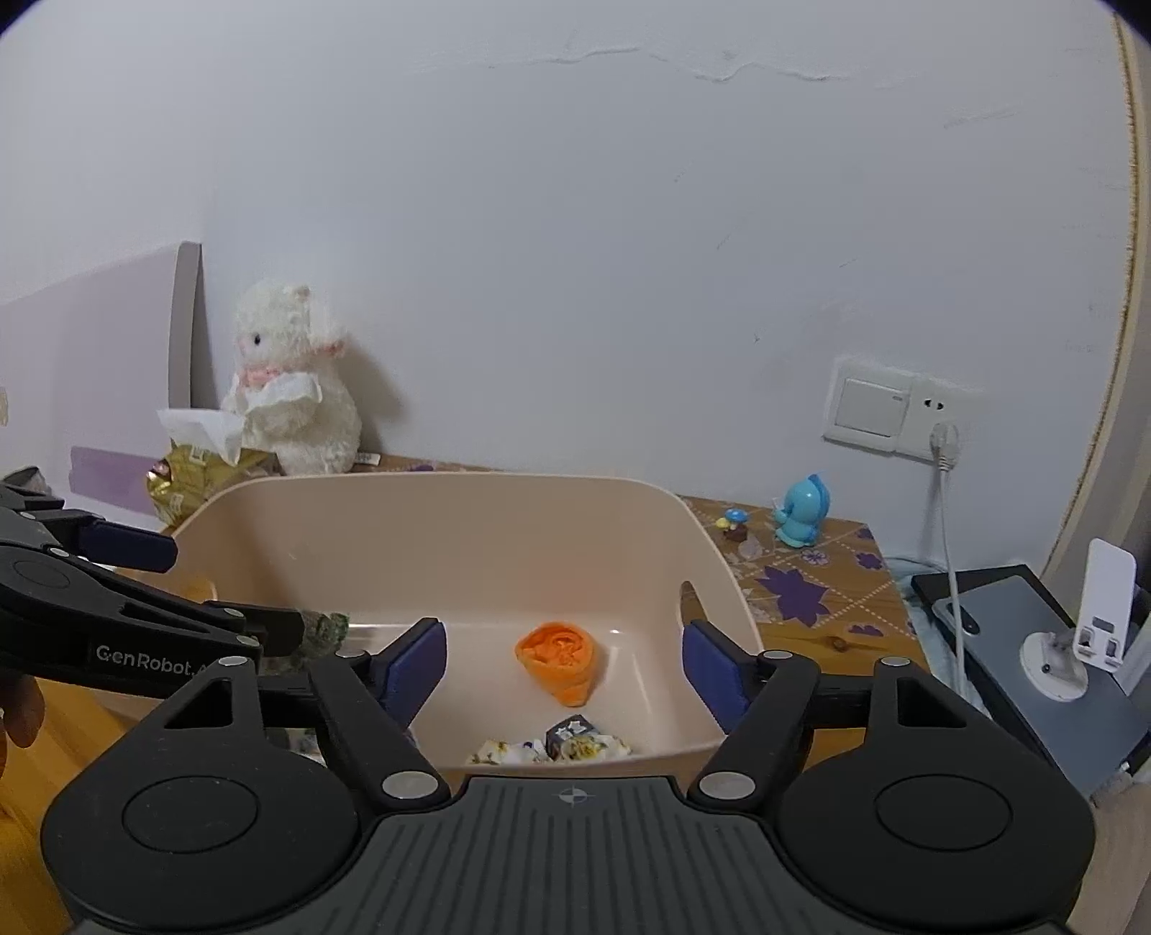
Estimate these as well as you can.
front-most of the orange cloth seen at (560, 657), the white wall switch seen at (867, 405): the orange cloth
